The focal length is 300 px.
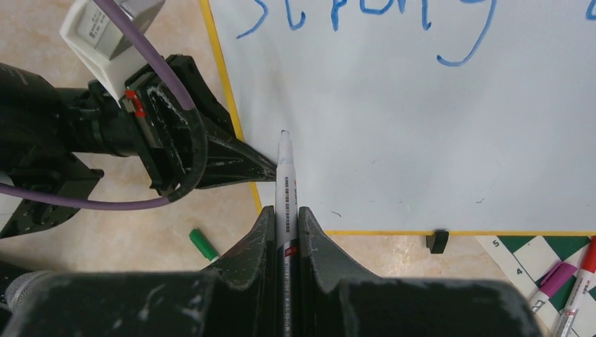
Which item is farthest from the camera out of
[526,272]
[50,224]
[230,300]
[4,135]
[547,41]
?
[526,272]

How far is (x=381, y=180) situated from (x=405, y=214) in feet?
0.179

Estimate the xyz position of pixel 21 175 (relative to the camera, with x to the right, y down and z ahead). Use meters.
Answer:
(-0.209, 0.003, 0.226)

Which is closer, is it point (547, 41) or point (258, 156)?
point (547, 41)

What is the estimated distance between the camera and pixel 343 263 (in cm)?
7.8

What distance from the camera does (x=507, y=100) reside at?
0.654 ft

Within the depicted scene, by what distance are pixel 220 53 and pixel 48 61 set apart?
1.171 feet

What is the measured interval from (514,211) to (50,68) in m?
0.573

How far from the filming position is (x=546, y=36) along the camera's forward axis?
171mm

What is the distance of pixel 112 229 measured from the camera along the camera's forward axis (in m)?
0.374

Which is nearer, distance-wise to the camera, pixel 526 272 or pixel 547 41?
pixel 547 41

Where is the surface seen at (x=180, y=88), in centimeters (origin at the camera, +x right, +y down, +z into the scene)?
(-6.2, -4.3, 15.9)

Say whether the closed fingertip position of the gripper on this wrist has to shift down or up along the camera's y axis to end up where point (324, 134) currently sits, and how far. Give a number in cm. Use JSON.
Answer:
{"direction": "up", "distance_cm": 4.8}

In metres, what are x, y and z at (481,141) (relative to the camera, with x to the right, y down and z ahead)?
(0.136, -0.022, 0.225)

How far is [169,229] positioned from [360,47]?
0.994 ft

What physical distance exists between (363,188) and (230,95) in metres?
0.139

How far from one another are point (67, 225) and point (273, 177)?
301mm

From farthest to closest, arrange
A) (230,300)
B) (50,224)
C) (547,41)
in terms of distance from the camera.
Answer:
(50,224) > (547,41) > (230,300)

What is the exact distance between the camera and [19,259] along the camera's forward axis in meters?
0.383

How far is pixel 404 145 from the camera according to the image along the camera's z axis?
23.5 centimetres

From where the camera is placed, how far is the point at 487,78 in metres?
0.191

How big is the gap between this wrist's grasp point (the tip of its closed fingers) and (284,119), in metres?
0.102

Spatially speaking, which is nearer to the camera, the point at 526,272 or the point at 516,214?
the point at 516,214

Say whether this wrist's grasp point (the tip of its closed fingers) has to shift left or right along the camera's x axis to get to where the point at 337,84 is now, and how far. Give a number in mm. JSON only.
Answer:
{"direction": "right", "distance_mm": 30}

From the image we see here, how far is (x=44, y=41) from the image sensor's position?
0.405 metres

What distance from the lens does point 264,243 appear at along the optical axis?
3.59 inches

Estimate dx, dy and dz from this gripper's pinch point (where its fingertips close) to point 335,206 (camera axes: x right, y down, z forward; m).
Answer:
(0.040, 0.014, 0.145)
